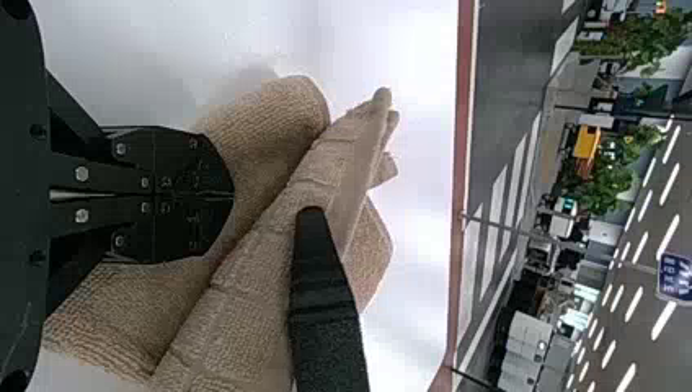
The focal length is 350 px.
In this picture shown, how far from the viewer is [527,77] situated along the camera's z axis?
391.3cm

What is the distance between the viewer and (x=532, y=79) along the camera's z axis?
160.94 inches

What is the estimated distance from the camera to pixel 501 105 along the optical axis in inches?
134.97

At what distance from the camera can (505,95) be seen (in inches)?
135.37

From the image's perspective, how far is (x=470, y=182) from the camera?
3314mm

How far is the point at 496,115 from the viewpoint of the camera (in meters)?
3.390

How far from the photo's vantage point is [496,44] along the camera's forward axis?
293.6 centimetres

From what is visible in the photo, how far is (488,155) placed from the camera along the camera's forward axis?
11.570 ft
